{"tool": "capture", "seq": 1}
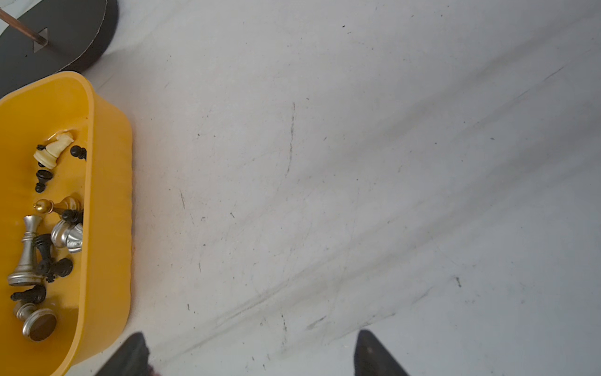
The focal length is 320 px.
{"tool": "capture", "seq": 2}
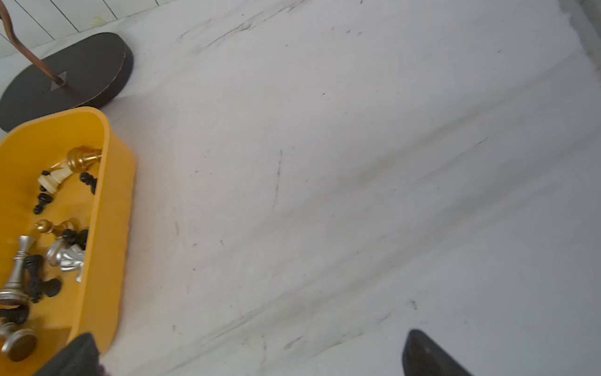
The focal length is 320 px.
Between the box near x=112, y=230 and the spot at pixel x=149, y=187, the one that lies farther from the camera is the spot at pixel x=149, y=187.
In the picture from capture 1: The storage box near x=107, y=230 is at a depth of 0.24 meters.
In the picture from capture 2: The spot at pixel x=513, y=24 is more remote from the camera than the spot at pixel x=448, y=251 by 0.06 meters.
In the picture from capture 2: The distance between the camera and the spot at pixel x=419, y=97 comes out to 0.31 meters.
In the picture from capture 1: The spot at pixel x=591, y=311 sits 0.21 meters from the camera.
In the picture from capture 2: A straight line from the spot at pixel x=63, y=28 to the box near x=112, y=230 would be 0.40 meters long.
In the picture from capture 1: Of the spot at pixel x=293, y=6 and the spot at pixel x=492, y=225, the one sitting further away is the spot at pixel x=293, y=6.
